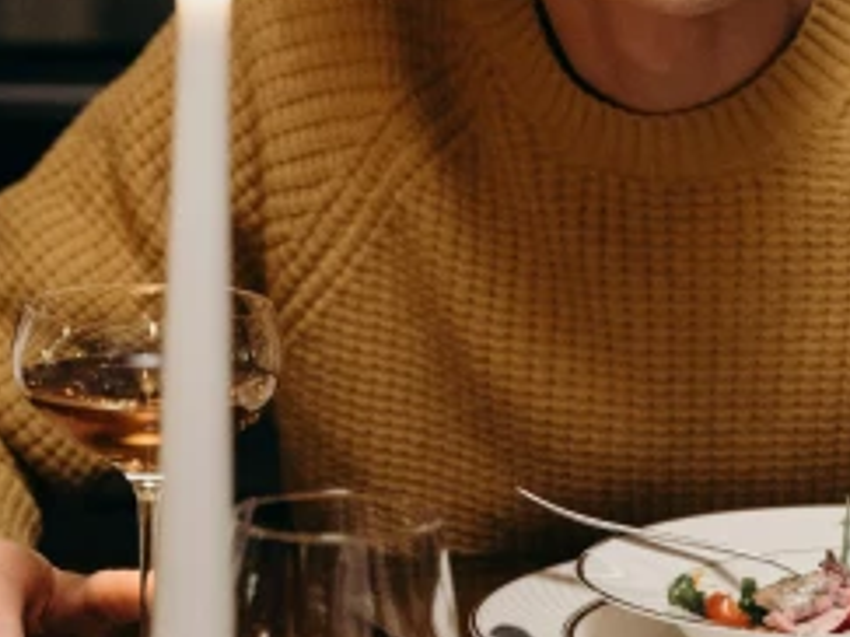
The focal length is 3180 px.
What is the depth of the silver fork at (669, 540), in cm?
149.0
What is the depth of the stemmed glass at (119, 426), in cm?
128.4
